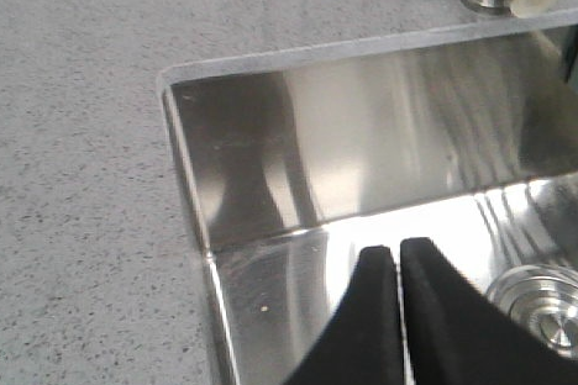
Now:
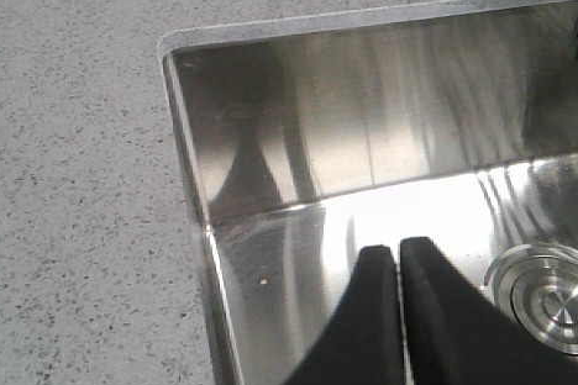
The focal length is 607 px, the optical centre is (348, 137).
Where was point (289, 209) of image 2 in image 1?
[290, 234]
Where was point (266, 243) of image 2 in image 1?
[266, 269]
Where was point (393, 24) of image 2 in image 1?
[386, 52]
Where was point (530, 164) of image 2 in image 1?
[526, 185]
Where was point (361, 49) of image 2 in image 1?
[356, 78]
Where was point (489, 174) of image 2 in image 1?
[487, 196]
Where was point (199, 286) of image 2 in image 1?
[201, 320]
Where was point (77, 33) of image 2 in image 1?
[78, 70]
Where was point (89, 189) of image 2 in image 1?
[93, 226]
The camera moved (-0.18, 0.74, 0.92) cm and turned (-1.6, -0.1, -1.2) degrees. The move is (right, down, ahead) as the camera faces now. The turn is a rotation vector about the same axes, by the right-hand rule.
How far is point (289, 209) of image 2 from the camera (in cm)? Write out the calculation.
In image 1: (290, 234)
Lens distortion: small
With the camera's turn undone = (290, 234) rotated by (1.6, 0.1, 1.2) degrees = (289, 215)
Parallax in y = 215 - 209 = 6 px, too small to triangulate
Depth ≈ 53.4 cm
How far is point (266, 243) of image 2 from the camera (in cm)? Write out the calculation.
In image 1: (266, 269)
Lens distortion: small
With the camera's turn undone = (266, 269) rotated by (1.6, 0.1, 1.2) degrees = (265, 250)
Parallax in y = 250 - 243 = 7 px, too small to triangulate
Depth ≈ 50.8 cm
